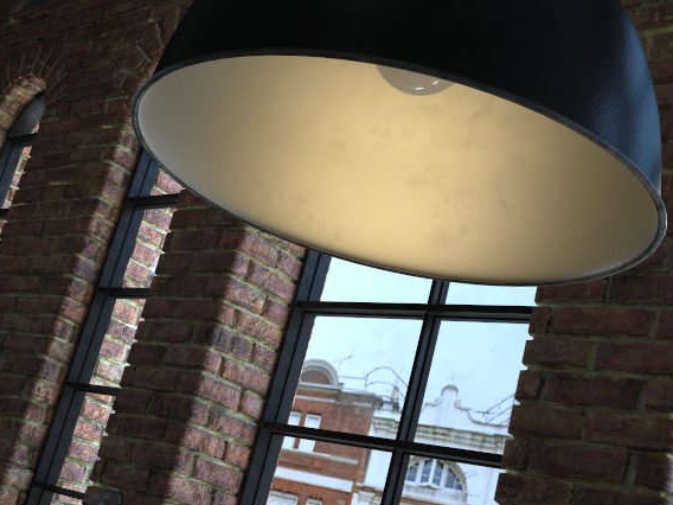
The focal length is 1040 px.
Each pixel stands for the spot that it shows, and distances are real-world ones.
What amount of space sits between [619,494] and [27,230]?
227 cm

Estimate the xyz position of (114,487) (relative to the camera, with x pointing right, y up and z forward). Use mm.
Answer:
(-574, -609, 2669)

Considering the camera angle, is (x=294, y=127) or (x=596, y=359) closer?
(x=294, y=127)

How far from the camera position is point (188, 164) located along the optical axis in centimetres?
118

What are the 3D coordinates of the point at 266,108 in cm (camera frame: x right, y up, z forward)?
(-9, 17, 125)

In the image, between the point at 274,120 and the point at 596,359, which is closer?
the point at 274,120

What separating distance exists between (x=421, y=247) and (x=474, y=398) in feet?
3.97

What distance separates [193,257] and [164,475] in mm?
604

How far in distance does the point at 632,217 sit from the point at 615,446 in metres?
0.89

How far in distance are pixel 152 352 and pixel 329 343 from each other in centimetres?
48

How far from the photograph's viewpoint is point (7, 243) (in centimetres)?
350

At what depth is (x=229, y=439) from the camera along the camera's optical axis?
8.87ft

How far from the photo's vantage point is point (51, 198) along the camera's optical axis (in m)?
3.43

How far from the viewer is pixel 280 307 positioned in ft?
9.30

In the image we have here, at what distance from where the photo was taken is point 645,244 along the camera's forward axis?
3.40 ft

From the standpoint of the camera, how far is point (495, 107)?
49.8 inches

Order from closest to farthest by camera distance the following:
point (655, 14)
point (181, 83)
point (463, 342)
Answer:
point (181, 83) < point (655, 14) < point (463, 342)

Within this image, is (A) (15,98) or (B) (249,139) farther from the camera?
(A) (15,98)

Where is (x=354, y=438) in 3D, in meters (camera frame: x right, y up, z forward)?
(0.04, -0.45, 2.56)

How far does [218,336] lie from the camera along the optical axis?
2.67m

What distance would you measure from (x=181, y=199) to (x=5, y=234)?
911mm

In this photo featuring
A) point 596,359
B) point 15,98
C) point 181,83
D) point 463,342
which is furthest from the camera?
point 15,98

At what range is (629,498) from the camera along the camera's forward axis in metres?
1.81
